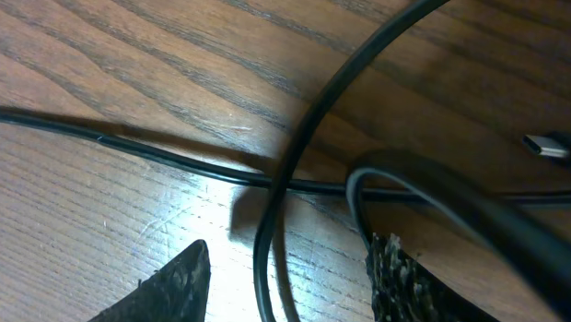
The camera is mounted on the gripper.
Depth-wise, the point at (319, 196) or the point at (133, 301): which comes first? the point at (133, 301)
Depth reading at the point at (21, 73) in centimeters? approximately 11 cm
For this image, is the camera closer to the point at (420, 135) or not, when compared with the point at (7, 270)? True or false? true
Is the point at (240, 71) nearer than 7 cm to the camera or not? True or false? false
